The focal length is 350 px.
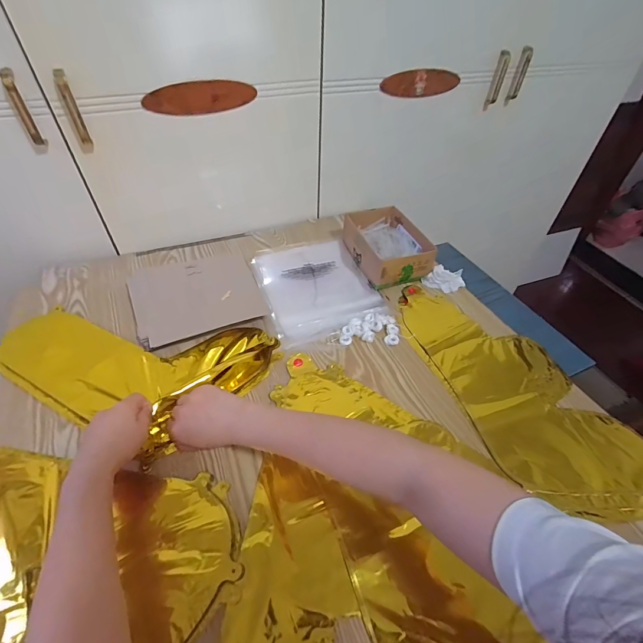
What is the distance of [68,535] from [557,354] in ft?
2.761

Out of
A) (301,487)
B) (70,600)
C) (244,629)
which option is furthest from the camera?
(301,487)

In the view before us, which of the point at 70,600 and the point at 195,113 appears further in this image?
the point at 195,113

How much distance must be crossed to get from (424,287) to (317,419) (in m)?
0.447

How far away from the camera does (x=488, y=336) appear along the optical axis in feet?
2.055

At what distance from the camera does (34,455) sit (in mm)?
442

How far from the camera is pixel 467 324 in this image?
63.9 cm

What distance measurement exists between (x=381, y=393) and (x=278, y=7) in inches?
25.55

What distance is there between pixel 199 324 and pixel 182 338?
1.54 inches

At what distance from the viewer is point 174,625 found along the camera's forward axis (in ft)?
1.093

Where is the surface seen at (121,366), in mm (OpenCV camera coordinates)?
(-305, 69, 533)

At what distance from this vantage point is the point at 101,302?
64.1 centimetres

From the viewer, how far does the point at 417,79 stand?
2.499ft

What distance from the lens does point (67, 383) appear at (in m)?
0.515

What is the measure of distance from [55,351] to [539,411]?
29.36 inches

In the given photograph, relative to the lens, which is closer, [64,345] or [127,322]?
[64,345]

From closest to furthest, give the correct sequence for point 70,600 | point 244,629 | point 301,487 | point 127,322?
1. point 70,600
2. point 244,629
3. point 301,487
4. point 127,322

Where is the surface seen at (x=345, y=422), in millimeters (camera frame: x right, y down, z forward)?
(25, 104, 360)

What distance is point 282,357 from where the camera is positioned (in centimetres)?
57.4

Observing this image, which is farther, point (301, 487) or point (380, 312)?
point (380, 312)

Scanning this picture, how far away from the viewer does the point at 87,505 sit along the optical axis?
0.312 metres

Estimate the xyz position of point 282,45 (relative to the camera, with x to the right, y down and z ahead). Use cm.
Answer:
(-6.8, -48.3, 61.3)

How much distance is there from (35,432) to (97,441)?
7.03 inches
